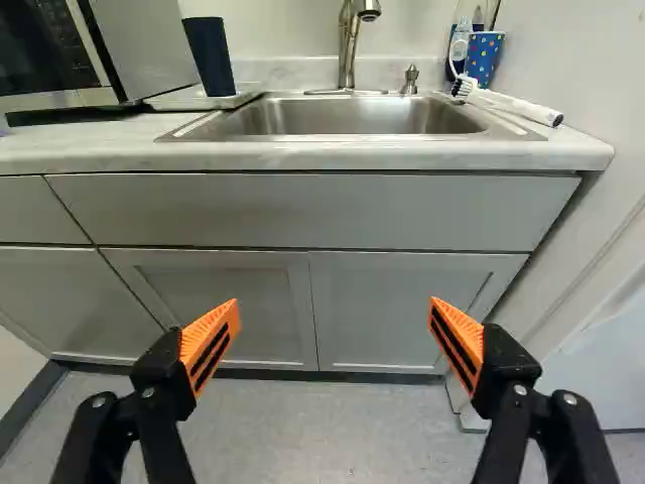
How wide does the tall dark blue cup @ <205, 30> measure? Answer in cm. 7.5 cm
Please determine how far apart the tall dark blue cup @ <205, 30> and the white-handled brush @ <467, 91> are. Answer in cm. 61.1 cm
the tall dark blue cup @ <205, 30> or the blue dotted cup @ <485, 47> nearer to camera the tall dark blue cup
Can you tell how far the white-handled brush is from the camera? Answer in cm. 58.7 cm
